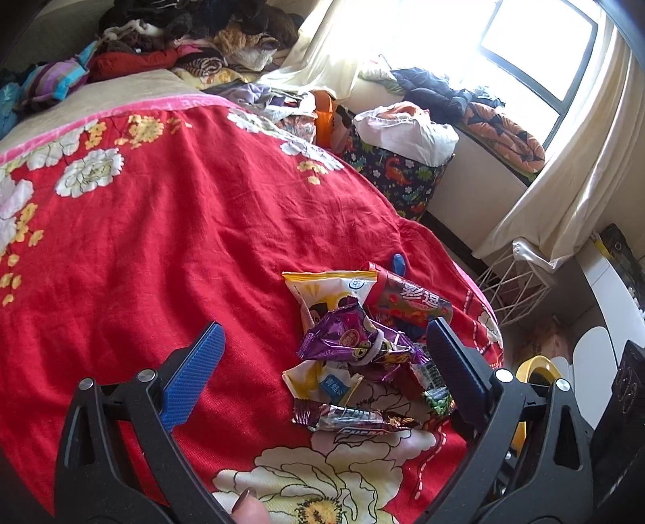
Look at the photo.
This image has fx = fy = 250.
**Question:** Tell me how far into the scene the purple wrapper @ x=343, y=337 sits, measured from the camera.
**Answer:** 14.2 cm.

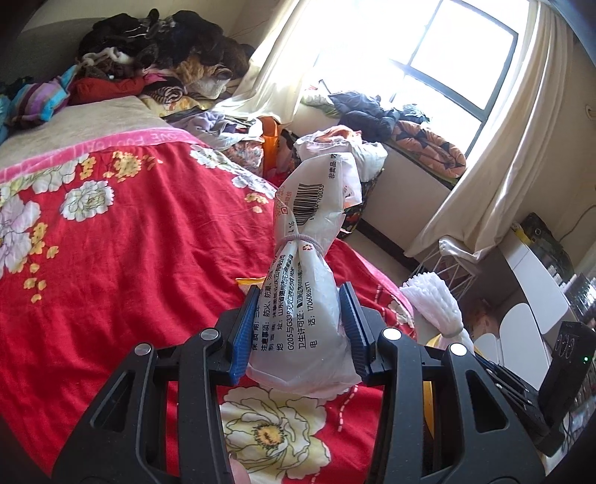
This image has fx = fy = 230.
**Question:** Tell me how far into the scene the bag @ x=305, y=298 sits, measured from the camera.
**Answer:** 9.8 cm.

